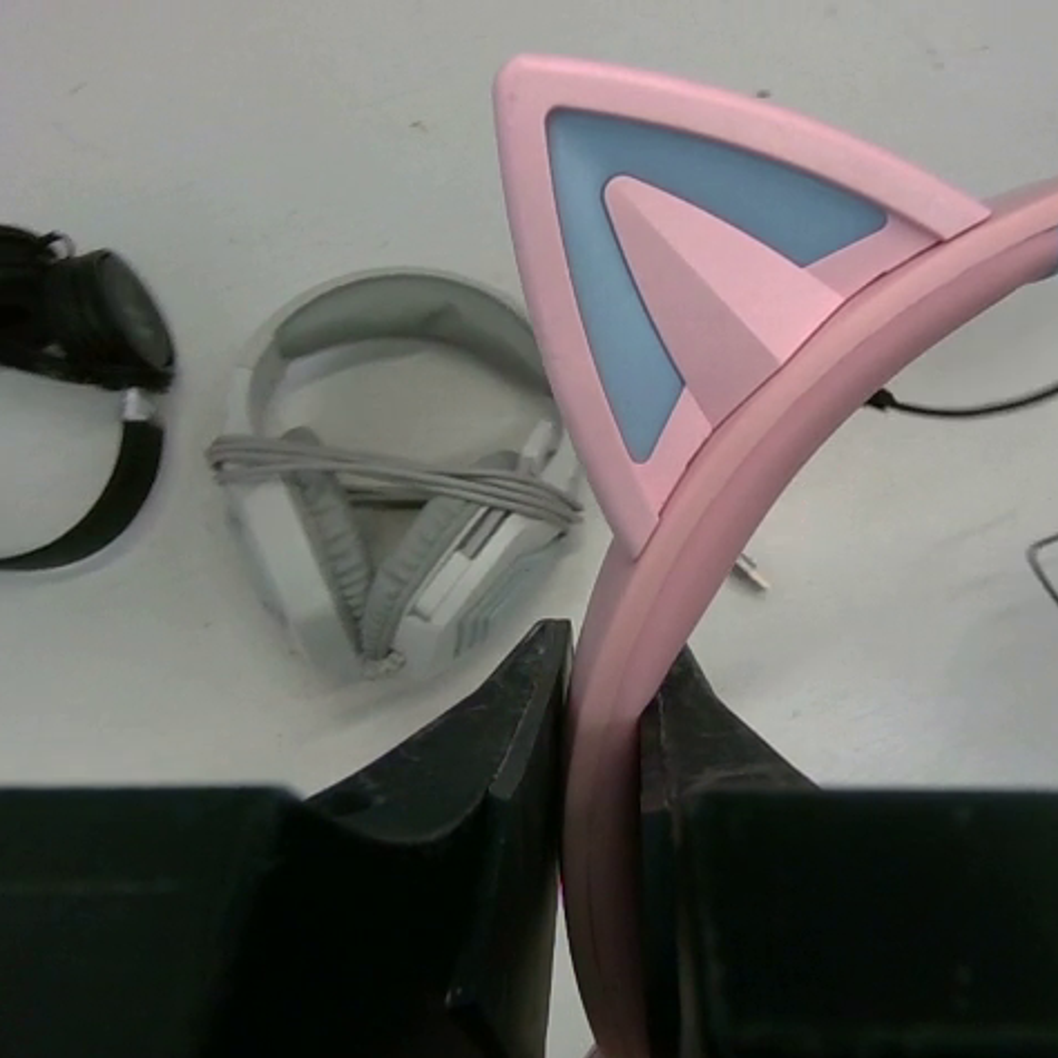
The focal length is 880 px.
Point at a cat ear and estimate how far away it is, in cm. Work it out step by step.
Pixel: (695, 224)
Edges: (506, 67), (786, 357)
Apparent size = sqrt((786 - 506)^2 + (357 - 67)^2) = 403 px
Real size ≈ 4.1 cm
Depth = focal length * real size / apparent size = 880 * 4.1 / 403 = 9.0 cm
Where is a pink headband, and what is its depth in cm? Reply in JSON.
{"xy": [771, 322], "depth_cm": 9.6}
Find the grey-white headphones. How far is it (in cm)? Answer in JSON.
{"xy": [492, 523], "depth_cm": 38.9}
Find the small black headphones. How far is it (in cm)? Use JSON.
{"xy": [30, 306], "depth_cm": 42.3}
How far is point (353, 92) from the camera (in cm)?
51.1
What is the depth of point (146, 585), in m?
0.47
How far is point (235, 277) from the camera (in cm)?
49.1
